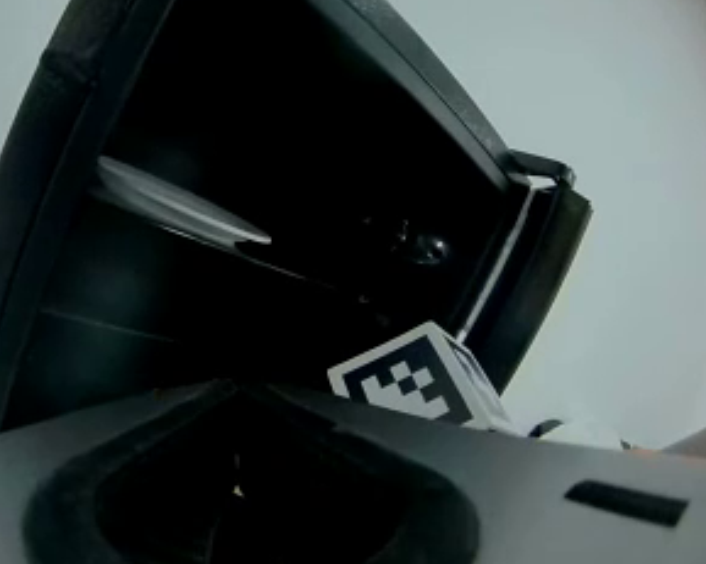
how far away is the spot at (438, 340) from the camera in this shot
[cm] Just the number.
20.8
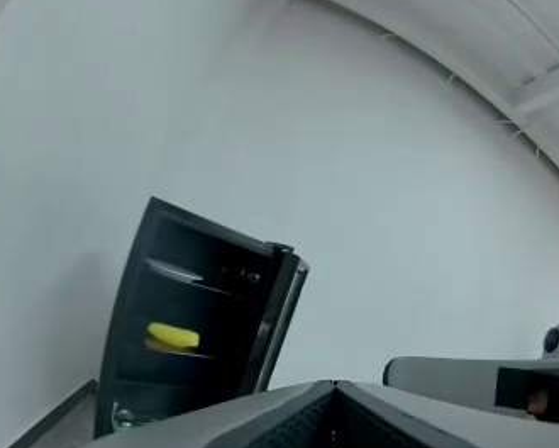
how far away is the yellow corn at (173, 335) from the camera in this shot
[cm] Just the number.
72.4
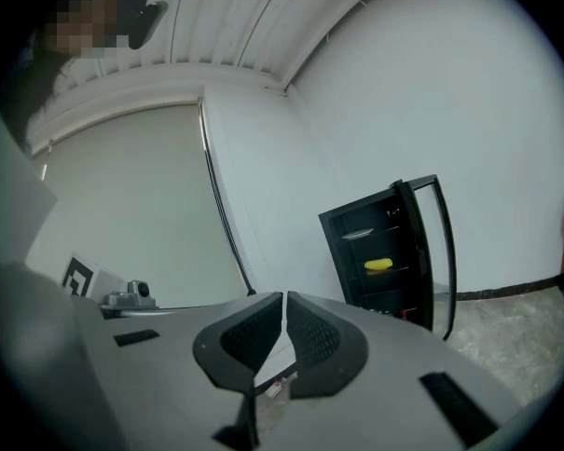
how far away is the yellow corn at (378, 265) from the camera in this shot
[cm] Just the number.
63.7
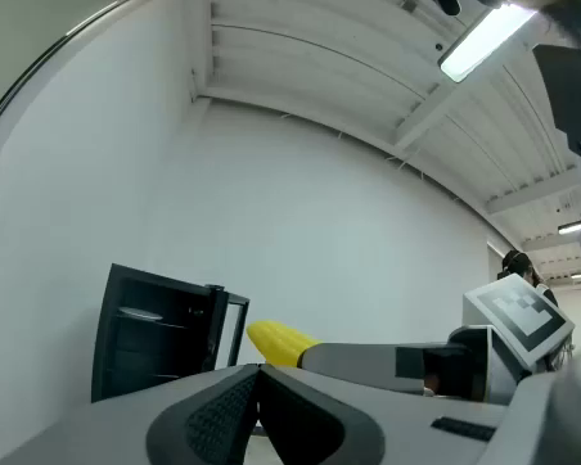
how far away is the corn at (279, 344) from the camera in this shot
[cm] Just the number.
13.5
